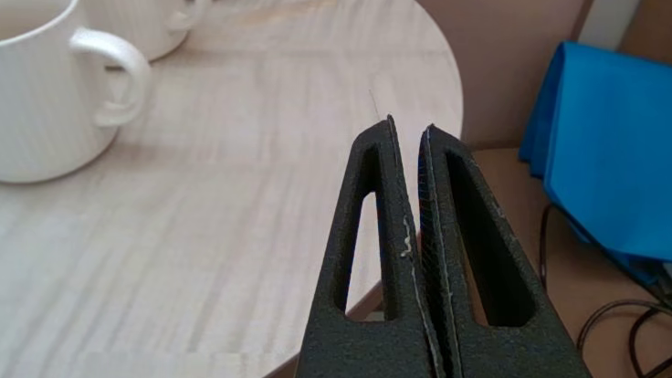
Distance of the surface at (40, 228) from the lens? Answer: 340 millimeters
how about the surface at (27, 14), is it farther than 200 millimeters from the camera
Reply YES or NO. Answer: YES
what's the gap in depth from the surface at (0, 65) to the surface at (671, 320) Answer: 313 millimeters
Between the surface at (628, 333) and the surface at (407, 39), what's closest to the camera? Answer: the surface at (407, 39)
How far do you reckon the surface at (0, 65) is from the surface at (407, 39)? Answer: 290 millimeters
